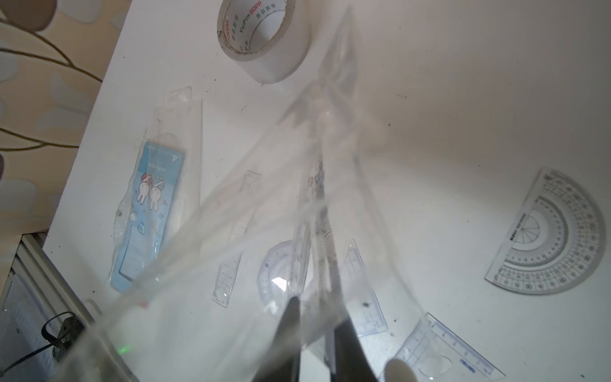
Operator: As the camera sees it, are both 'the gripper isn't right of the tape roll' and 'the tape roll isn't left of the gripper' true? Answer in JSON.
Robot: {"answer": "no"}
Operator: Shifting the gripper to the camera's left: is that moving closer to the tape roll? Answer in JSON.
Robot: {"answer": "yes"}
